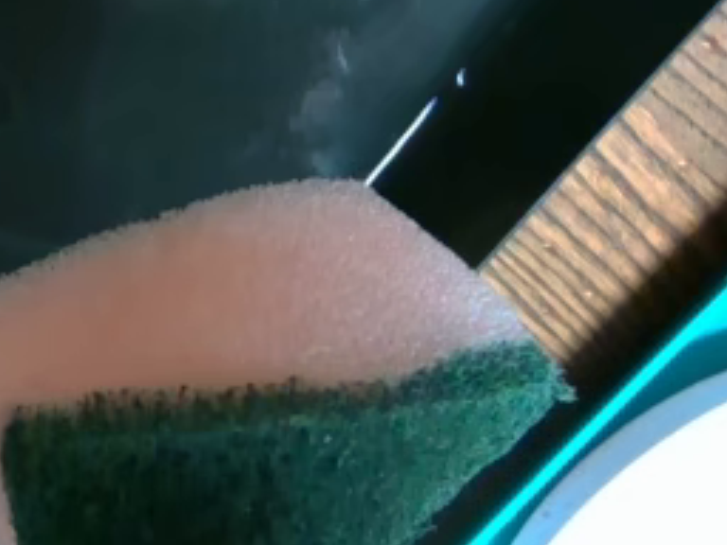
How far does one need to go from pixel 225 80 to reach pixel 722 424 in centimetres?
17.1

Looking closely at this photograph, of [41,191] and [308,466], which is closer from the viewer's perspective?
[308,466]

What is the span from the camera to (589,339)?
25.5 cm

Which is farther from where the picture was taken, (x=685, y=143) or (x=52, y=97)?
(x=685, y=143)

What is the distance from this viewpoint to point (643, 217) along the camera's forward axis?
0.799 ft

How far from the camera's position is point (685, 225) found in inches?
9.83

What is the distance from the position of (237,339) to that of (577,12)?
146 millimetres

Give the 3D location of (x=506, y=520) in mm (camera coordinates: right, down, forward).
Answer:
(38, 68, 260)

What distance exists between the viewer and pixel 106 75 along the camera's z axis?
17.8 cm

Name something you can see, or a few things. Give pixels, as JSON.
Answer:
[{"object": "sponge", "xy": [228, 421]}]

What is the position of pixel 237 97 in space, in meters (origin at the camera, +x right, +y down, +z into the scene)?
(-0.026, -0.036, 0.190)

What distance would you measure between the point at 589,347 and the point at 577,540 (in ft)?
0.20

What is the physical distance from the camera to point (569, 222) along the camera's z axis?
0.24 meters

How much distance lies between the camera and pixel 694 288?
0.26m

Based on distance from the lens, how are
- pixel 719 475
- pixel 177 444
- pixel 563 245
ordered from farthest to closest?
1. pixel 719 475
2. pixel 563 245
3. pixel 177 444

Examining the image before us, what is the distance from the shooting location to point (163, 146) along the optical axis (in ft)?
0.62

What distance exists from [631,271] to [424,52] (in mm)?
87

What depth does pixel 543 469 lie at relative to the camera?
0.26 m
